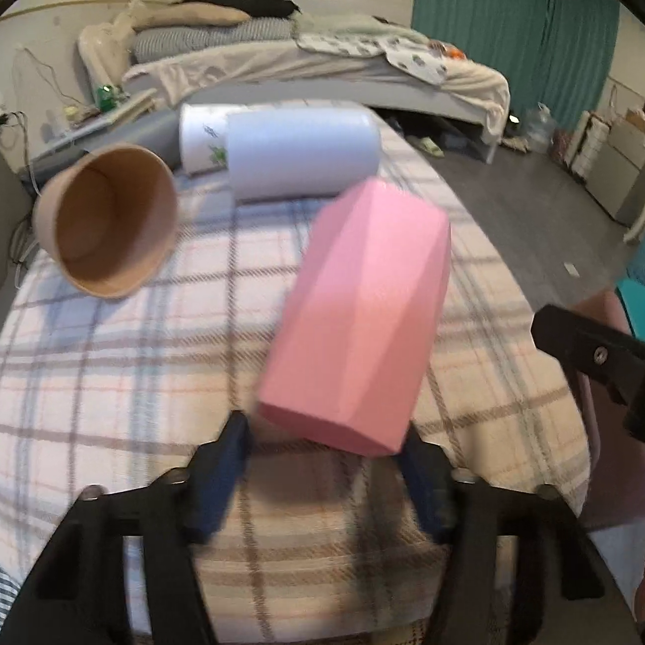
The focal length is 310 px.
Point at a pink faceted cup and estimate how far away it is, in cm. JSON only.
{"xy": [359, 317], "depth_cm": 8.7}
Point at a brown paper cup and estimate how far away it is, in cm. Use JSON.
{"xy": [107, 223], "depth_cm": 18.7}
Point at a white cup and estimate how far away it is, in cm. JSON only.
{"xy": [300, 148], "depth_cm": 16.7}
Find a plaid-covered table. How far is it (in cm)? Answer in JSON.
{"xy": [131, 376], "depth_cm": 13.4}
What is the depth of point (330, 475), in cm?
11.5
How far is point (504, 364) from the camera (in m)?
0.142
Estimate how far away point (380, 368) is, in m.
0.083
